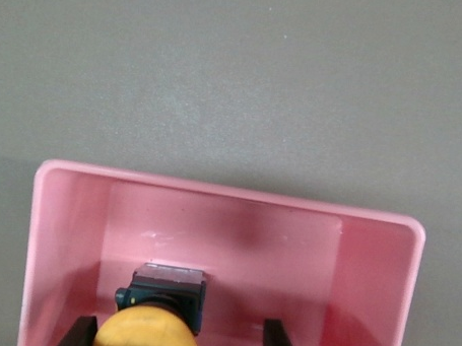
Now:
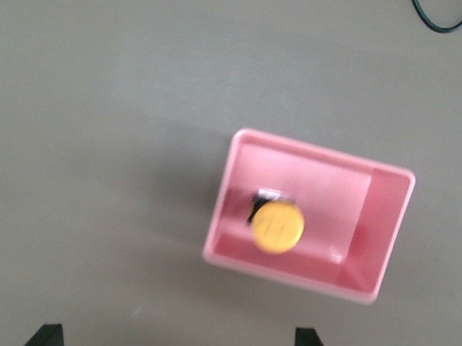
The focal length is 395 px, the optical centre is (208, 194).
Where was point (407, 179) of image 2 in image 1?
[409, 231]
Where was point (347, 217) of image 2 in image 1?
[309, 291]
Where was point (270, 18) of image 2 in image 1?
out of view
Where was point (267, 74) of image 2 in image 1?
[139, 58]
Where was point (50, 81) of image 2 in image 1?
out of view
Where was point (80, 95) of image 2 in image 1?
out of view
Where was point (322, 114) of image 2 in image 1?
[243, 118]
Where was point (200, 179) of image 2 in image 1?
hidden
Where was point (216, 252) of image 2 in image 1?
out of view
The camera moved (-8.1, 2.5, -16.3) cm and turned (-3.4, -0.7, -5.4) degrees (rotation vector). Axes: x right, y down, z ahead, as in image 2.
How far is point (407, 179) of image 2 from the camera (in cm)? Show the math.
Match in image 1: (409, 231)
Lens distortion: small
Corrected for the turn = (409, 231) rotated by (3.4, 0.7, 5.4) degrees = (411, 227)
Parallax in y = 227 - 179 = 48 px
Pixels from centre = 227 - 194 = 33 px
Depth = (focal length * move down - pixels from centre * move ahead) / parallax = (395 * 2.5 - 33 * (-16.3)) / 48 = (987.5 - (-537.9)) / 48 = 1525.4 / 48 = 31.8 cm
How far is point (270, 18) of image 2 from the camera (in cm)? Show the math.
Match in image 1: out of view, so can't triangulate
Estimated depth ~ 35.9 cm
